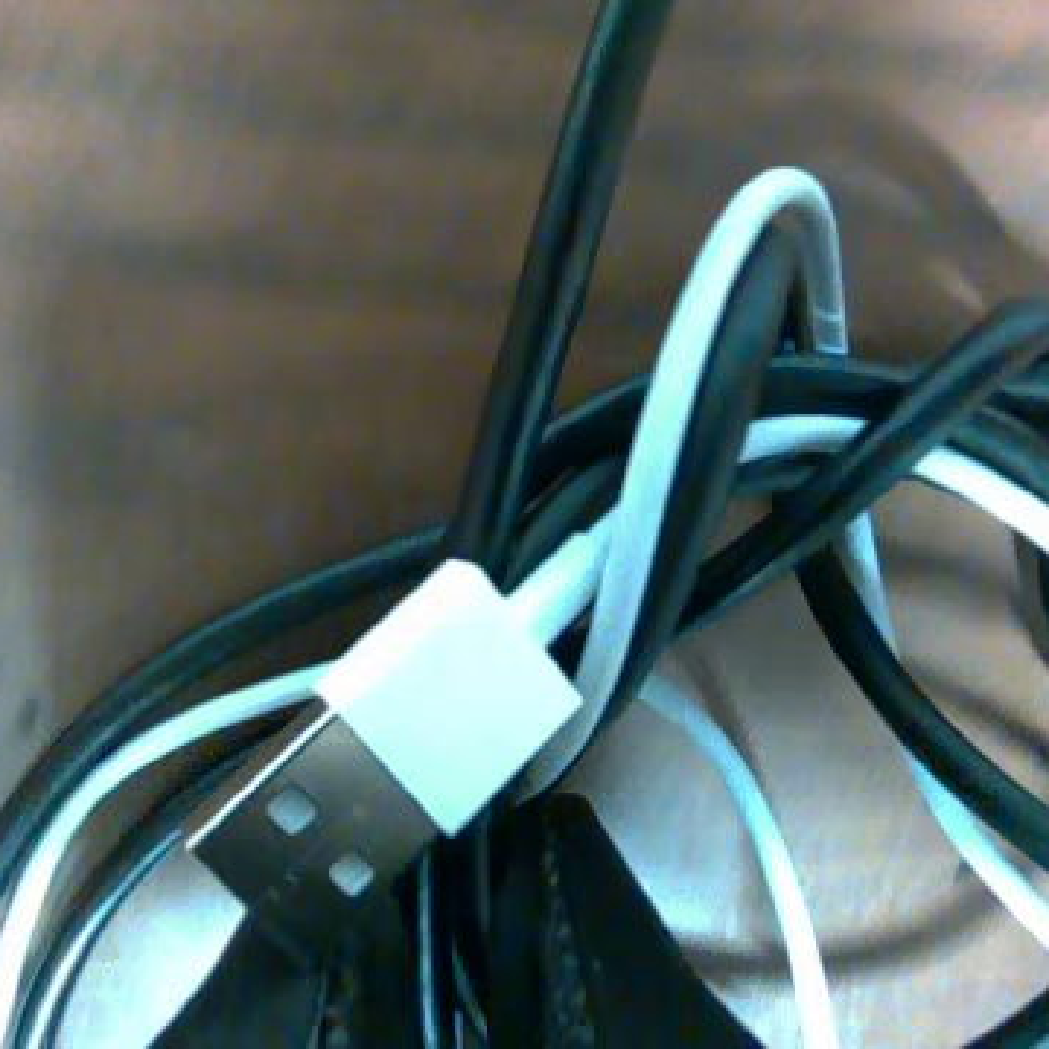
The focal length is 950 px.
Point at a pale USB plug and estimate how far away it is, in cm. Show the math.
Position in the image: (450, 697)
Edge pixels: (245, 899), (521, 623)
Apparent size = √((521 − 245)² + (899 − 623)²) = 390 px
Real size ≈ 2.8 cm
Distance = focal length × real size / apparent size = 950 × 2.8 / 390 = 6.8 cm
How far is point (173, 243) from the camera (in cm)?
8.7
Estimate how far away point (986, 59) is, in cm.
8.9
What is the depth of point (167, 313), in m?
0.09
